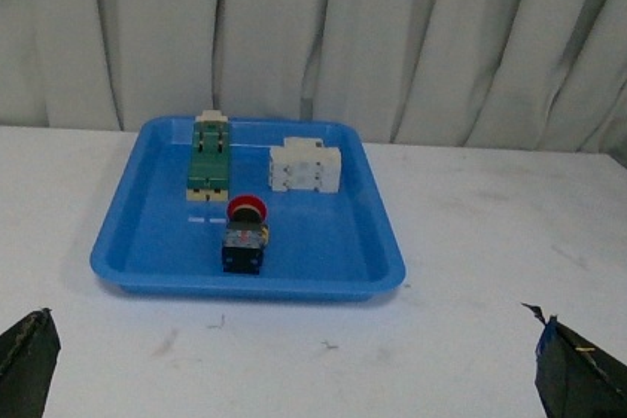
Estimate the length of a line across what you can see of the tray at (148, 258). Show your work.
Physical size ≈ 25.6 cm
Edges: (113, 200), (387, 213)
Apparent size = √((387 - 113)² + (213 - 200)²) = 274 px
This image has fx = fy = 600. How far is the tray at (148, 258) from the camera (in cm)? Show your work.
Distance = focal length × physical size / apparent size = 600 × 25.6 / 274 = 56.1 cm
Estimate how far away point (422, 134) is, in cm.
74.1
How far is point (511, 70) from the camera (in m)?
0.670
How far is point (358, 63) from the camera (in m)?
0.680
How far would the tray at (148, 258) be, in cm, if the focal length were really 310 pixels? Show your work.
Distance = focal length × physical size / apparent size = 310 × 25.6 / 274 = 29.0 cm
